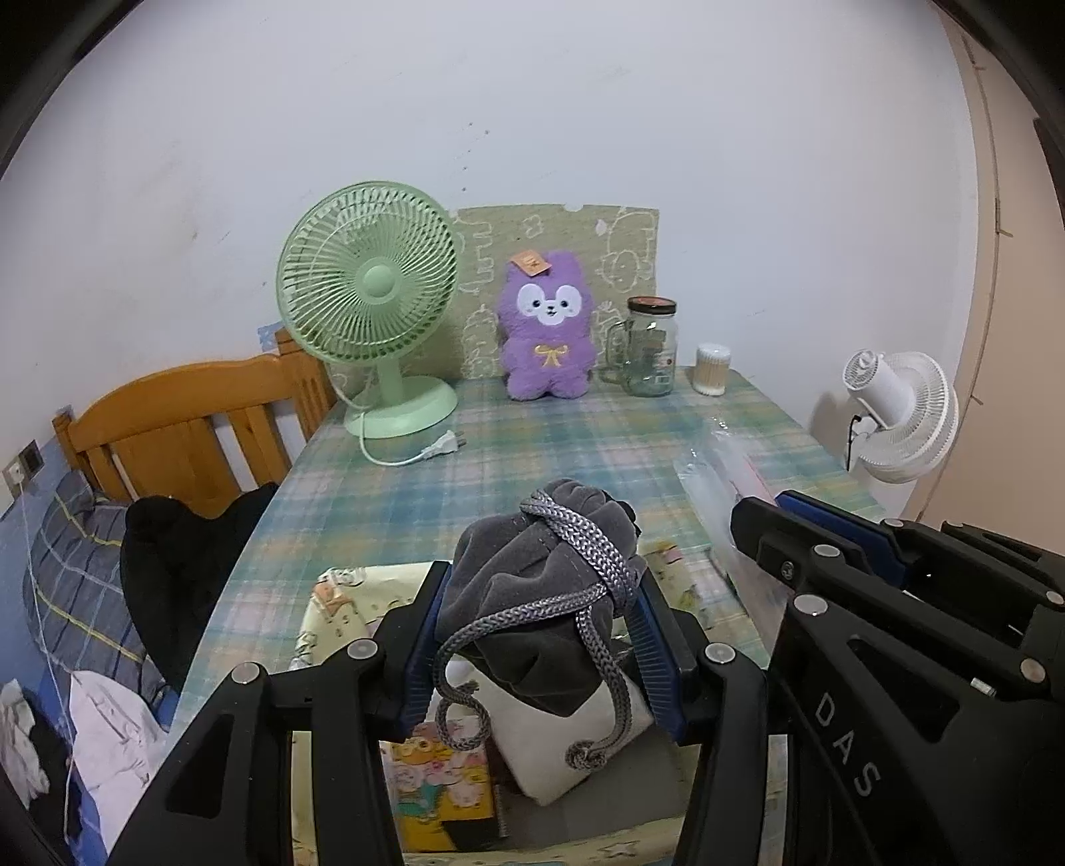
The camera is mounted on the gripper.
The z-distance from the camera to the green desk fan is 36.3cm.
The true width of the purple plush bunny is 12.2cm.
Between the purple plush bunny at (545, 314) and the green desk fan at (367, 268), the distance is 25.6cm.
